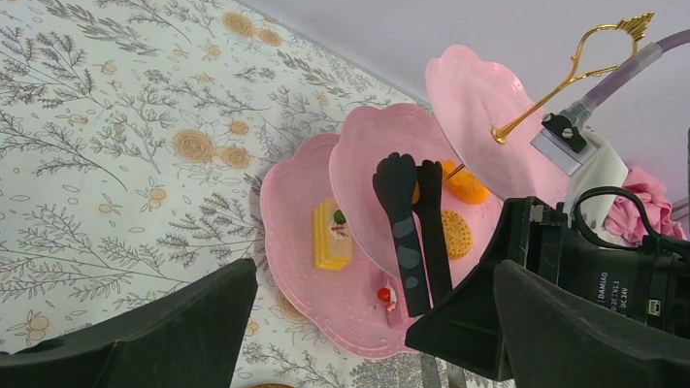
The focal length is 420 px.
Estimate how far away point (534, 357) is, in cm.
11.3
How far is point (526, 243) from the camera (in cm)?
22.4
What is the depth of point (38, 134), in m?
0.337
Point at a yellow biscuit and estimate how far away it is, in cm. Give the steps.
Location: (455, 225)
Endpoints: (454, 211), (462, 256)
Size in pixels = √((462 - 454)² + (256 - 211)²) = 46 px
Real size ≈ 4.3 cm
Depth = focal length × real size / size in pixels = 420 × 4.3 / 46 = 39.3 cm
